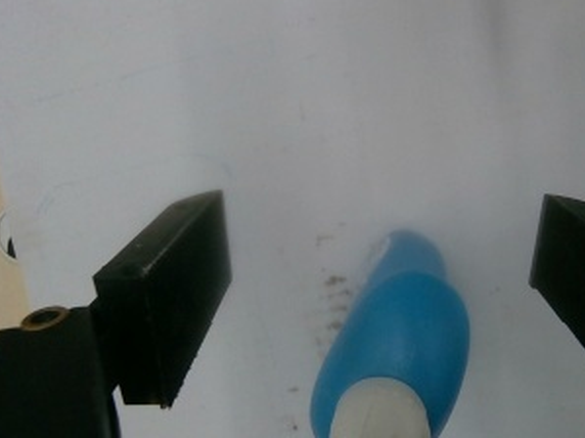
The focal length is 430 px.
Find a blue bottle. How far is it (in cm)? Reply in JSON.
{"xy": [392, 374], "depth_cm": 14.8}
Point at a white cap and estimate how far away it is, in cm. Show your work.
Position in the image: (380, 409)
Edge pixels: (337, 407), (423, 407)
Apparent size = 423 - 337 = 86 px
Real size ~ 2.8 cm
Depth = focal length * real size / apparent size = 430 * 2.8 / 86 = 14.0 cm
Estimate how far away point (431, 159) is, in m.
0.309
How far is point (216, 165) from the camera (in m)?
0.329
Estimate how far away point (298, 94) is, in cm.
31.8
